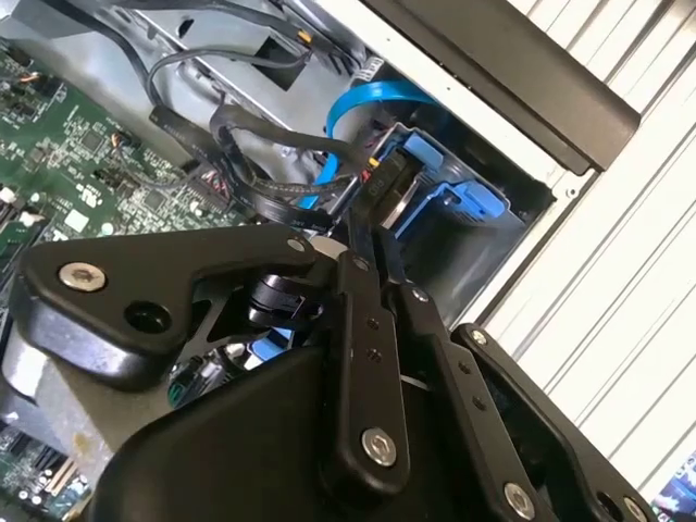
(1) depth from camera for point (x=532, y=363)
Spell it out.
Solution: Thirty-four centimetres
(2) depth from camera for point (x=169, y=256)
Spell it out.
Solution: Nine centimetres
(3) depth from camera for point (x=326, y=371)
Spell it out.
Solution: Eight centimetres
(4) depth from camera for point (x=665, y=236)
Spell it out.
Solution: Thirty-three centimetres
(5) depth from camera for point (x=212, y=457)
Spell it out.
Solution: Six centimetres
(6) depth from camera for point (x=548, y=347)
Spell it out.
Solution: Thirty-four centimetres
(7) distance camera point (x=424, y=318)
Spell it out.
Solution: Twelve centimetres
